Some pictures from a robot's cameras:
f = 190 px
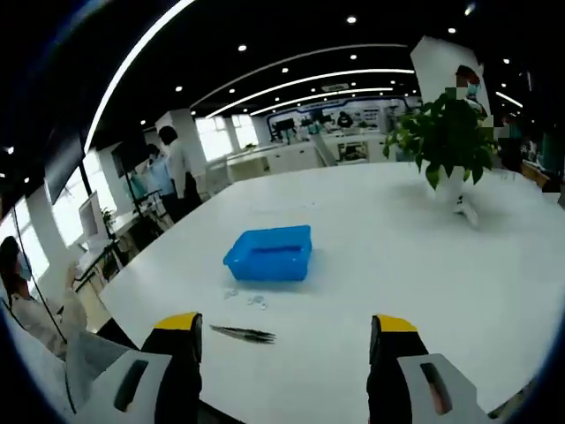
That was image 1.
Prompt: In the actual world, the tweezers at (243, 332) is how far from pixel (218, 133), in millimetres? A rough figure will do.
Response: 5475

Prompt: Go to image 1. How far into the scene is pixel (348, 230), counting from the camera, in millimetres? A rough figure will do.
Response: 429

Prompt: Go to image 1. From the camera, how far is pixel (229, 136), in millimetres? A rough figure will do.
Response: 4904

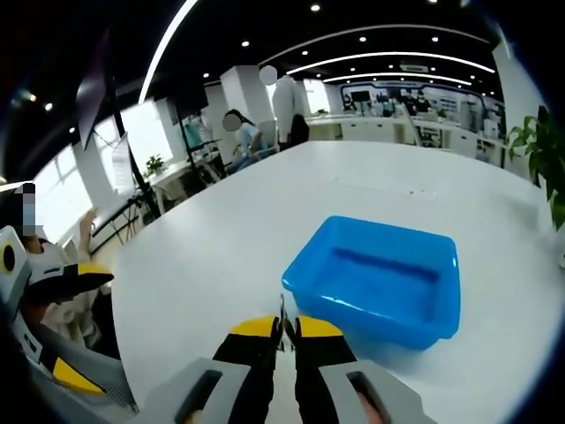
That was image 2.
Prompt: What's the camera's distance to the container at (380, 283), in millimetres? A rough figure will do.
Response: 195

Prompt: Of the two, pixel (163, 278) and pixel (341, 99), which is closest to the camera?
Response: pixel (163, 278)

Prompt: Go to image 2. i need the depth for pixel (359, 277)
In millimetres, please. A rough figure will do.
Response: 210

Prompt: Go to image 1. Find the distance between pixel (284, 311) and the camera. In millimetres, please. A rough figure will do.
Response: 267

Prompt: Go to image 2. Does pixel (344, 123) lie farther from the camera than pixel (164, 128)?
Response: No

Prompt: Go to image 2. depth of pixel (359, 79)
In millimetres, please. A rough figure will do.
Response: 4132

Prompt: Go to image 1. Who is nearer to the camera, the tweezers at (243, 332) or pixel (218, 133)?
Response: tweezers at (243, 332)

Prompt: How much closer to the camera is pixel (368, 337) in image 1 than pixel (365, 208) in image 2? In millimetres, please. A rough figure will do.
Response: 135

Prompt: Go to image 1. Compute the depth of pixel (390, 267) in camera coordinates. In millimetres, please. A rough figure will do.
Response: 301

